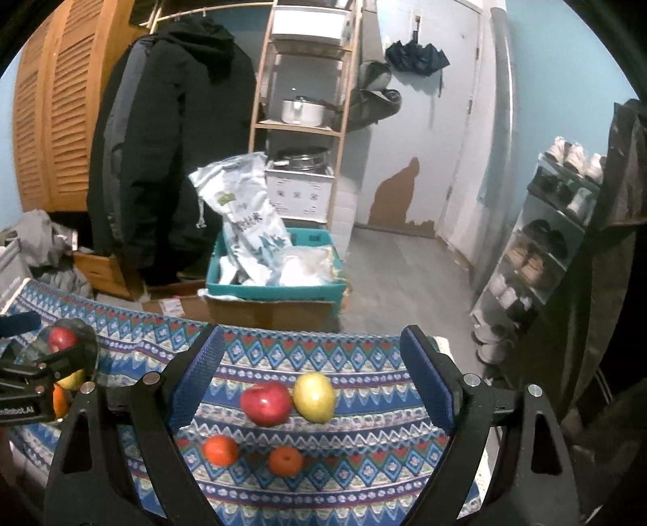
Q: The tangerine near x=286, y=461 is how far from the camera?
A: 24.0 cm
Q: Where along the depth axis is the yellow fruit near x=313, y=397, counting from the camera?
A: 31.1 cm
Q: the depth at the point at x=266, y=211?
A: 71.1 cm
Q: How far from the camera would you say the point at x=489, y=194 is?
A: 129.8 cm
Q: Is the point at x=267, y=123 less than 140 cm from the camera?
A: yep
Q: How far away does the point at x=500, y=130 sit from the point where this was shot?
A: 105.0 cm
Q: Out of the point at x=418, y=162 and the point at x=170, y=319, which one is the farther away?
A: the point at x=418, y=162
